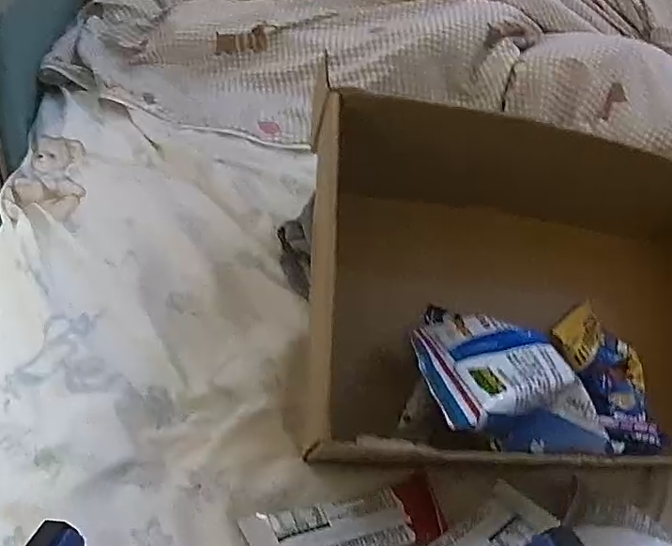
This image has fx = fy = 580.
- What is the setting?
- It looks like a bed with a pale sheet printed with teddy bears.
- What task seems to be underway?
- Moving packets into or out of a box
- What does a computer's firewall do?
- It filters network traffic to block unwanted connections.
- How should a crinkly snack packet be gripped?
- Gently, by an edge
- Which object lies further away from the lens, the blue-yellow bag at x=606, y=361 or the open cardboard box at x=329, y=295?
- I think the blue-yellow bag.
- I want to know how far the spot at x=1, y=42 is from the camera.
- About 439 millimetres.
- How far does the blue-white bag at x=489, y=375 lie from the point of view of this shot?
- Somewhere near 263 millimetres.
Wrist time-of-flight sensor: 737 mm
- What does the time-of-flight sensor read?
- 737 mm
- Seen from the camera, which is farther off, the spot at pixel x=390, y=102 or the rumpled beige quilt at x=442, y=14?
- The rumpled beige quilt at x=442, y=14, by depth.
